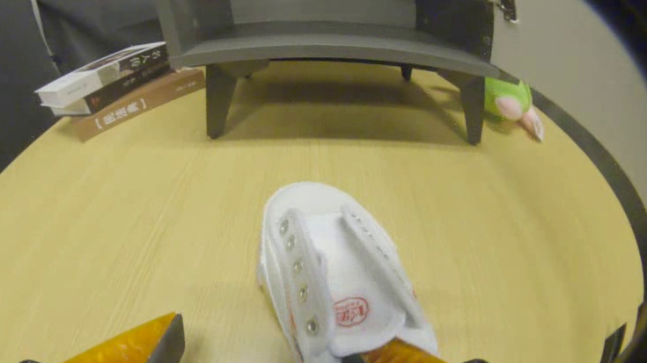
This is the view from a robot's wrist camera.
Prompt: Please identify which of the point at [155, 154] and the wooden tabletop at [99, 239] is nearest the camera.
Response: the wooden tabletop at [99, 239]

Prompt: the depth at the point at [434, 168], in millimeters?
Response: about 154 millimetres

Prompt: Can you estimate how far the point at [62, 89] is from the point at [172, 87], in millimeters?
Response: about 97 millimetres

Prompt: How much further away from here is the point at [172, 87] than the point at [304, 179], in millimeters?
Response: about 78 millimetres

Prompt: Could you estimate how far the point at [62, 89] is from the camera, in millimeters?
Response: about 137 millimetres

